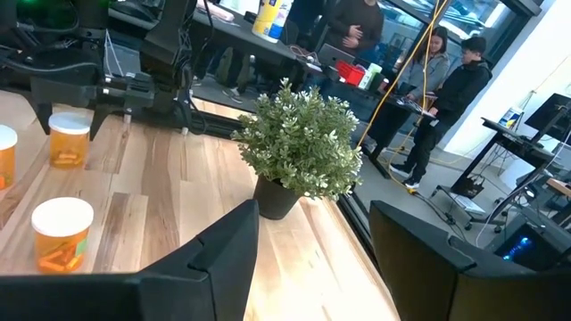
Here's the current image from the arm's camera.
Operator: farther from camera: the surface at (409, 123) or the surface at (510, 133)?
Robot: the surface at (409, 123)
Operator: checking depth order, the surface at (208, 201) or the surface at (555, 14) nearer the camera?
Robot: the surface at (208, 201)
Operator: Which one is closer to the lens, the surface at (443, 36) or the surface at (337, 85), in this image?
Robot: the surface at (337, 85)
Operator: Say the depth of the surface at (378, 124). Round it.
Robot: 11 feet
Operator: Give an estimate of the distance between the surface at (409, 123) and the surface at (510, 133). Round it.
Robot: 3 feet
